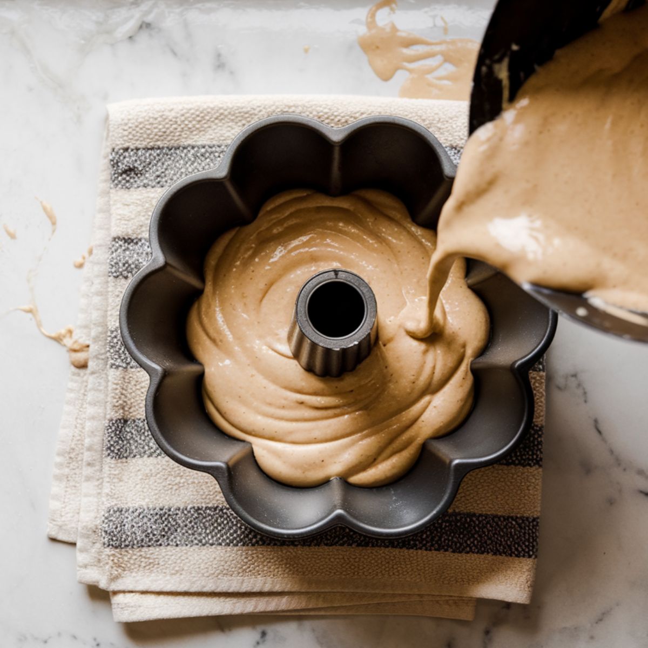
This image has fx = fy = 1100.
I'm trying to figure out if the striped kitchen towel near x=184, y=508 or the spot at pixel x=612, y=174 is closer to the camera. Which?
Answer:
The spot at pixel x=612, y=174, by the look of it.
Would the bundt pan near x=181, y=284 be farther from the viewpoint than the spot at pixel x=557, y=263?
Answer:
Yes.
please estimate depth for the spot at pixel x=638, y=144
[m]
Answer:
It's about 0.548 meters away.
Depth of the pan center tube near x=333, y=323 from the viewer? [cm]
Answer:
Roughly 66.3 centimeters.
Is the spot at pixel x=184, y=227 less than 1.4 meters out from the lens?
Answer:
Yes.
